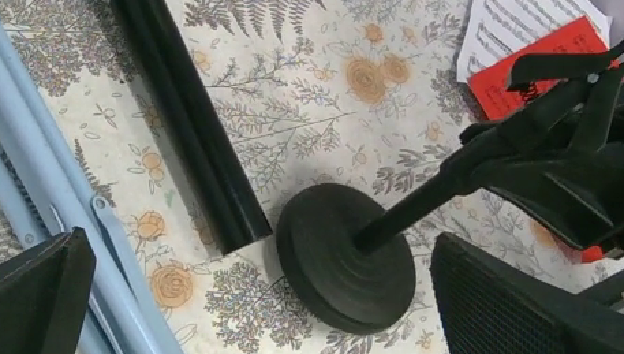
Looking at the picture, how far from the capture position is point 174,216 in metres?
0.374

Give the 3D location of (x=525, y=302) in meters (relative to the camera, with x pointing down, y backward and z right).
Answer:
(0.020, -0.099, 0.034)

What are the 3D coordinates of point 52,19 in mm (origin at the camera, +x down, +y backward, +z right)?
(-105, -377, -174)

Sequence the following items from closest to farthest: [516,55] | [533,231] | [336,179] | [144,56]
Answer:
[144,56]
[336,179]
[533,231]
[516,55]

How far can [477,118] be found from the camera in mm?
572

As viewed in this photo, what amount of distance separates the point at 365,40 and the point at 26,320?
0.461m

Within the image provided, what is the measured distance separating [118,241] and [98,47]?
0.145 m

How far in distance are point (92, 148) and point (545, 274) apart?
0.404 metres

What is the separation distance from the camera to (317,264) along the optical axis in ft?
1.281

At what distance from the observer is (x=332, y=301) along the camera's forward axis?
38.4cm

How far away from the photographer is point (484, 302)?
4.55 inches

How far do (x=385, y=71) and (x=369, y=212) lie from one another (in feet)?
0.508

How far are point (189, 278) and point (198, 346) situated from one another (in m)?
0.042

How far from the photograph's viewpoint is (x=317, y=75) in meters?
0.484

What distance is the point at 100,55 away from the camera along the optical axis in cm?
38.6

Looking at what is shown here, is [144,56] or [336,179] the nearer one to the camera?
[144,56]

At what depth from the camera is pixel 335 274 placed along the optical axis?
0.394 m

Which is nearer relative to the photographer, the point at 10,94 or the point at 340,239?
the point at 10,94

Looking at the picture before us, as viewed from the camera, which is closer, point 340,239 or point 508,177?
point 508,177

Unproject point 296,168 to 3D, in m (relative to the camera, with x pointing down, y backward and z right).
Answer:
(-0.006, -0.439, -0.012)

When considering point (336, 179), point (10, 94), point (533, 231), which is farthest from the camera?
point (533, 231)

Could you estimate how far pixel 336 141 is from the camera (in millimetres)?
469

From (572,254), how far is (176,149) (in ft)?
1.305
